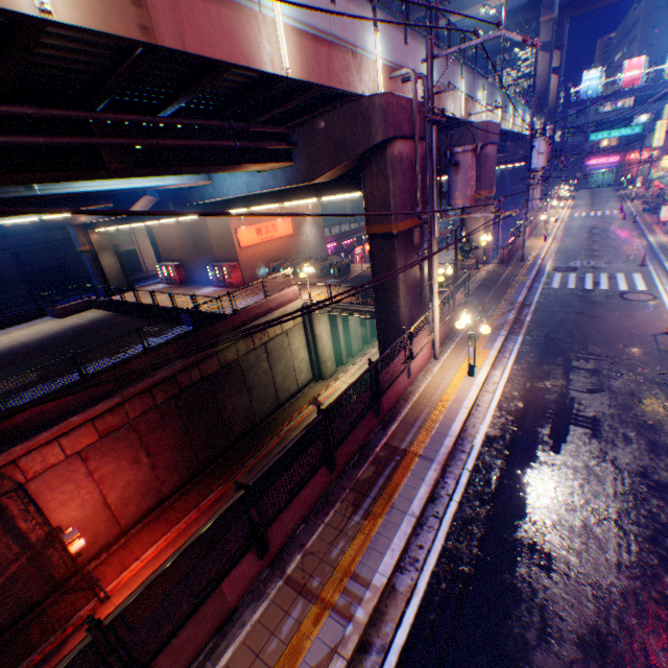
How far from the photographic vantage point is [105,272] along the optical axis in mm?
31750

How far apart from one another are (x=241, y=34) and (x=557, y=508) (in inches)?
479

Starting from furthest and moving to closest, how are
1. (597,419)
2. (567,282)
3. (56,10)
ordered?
1. (567,282)
2. (597,419)
3. (56,10)

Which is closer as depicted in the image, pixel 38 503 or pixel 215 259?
pixel 38 503

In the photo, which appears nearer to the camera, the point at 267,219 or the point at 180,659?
the point at 180,659

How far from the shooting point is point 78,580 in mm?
13242

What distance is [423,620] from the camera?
5.61 meters

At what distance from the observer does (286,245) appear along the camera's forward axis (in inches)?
1265

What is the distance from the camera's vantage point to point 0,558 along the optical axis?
37.4 feet

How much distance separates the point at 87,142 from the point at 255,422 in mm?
16024

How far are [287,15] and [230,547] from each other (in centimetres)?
1176

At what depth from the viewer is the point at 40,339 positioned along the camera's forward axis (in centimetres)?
2261

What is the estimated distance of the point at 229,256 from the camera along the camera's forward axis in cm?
2847

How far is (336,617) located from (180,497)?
44.6 ft

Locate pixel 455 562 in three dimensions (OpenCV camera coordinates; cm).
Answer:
(233, 436, 639)

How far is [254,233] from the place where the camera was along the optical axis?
28547 mm

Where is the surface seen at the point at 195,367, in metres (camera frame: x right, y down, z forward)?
(-6.86, 1.68, 16.58)

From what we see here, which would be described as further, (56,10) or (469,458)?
(469,458)

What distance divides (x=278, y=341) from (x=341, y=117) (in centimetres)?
1298

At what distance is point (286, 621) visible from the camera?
5695 millimetres

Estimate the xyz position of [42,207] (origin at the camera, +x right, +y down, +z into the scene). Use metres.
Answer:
(-17.50, -7.61, 20.03)

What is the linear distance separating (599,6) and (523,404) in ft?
214

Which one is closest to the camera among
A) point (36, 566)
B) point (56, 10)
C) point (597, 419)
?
point (56, 10)
